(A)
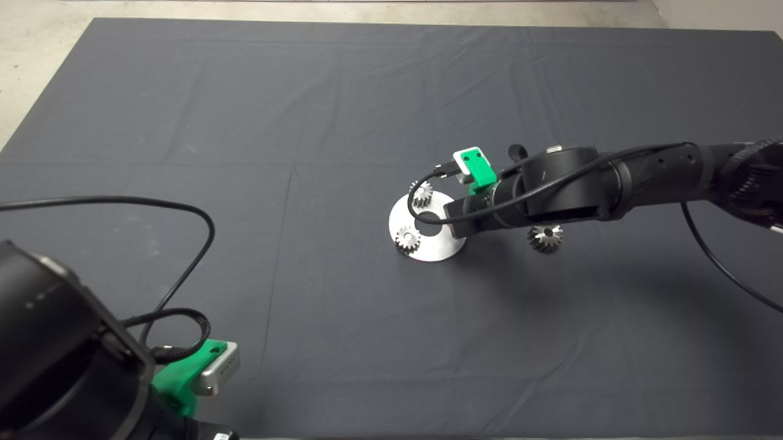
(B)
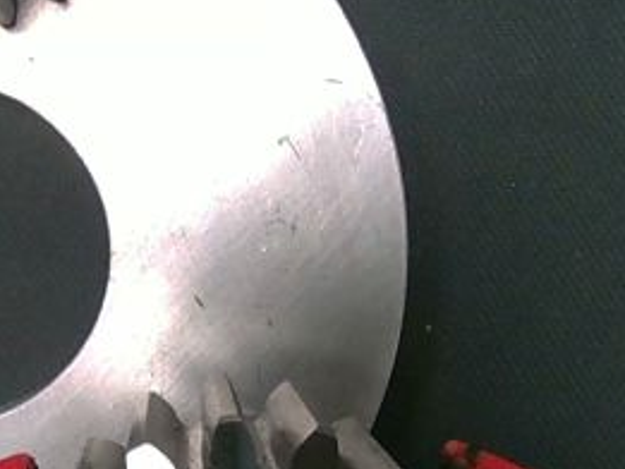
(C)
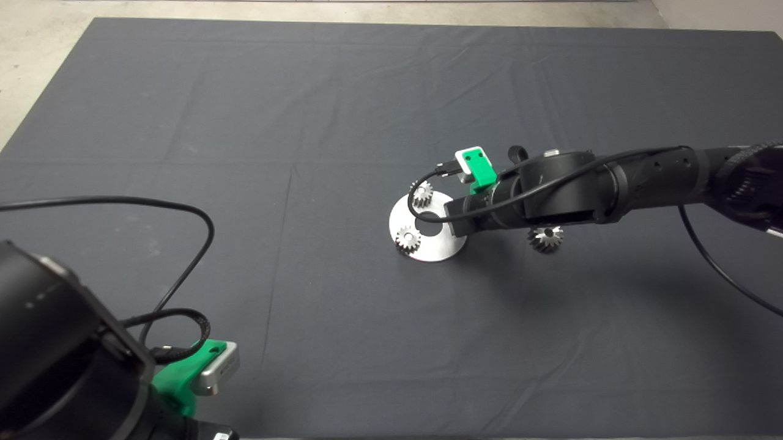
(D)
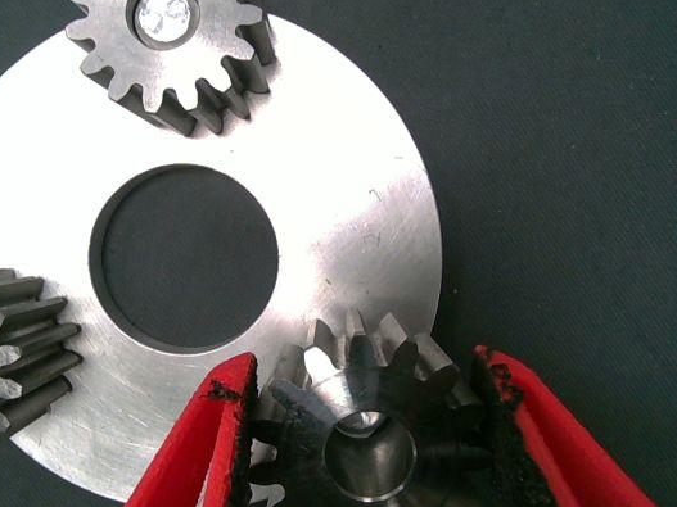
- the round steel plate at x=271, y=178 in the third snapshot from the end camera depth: 13.6 cm.
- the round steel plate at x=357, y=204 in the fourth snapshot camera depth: 13.1 cm.
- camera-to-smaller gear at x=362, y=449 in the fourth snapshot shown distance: 8.8 cm.
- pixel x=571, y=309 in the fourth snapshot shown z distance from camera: 14.3 cm.
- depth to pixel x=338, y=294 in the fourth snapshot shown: 13.3 cm.
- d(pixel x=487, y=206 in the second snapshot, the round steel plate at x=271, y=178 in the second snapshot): 3.5 cm.
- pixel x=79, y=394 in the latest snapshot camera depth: 13.3 cm.
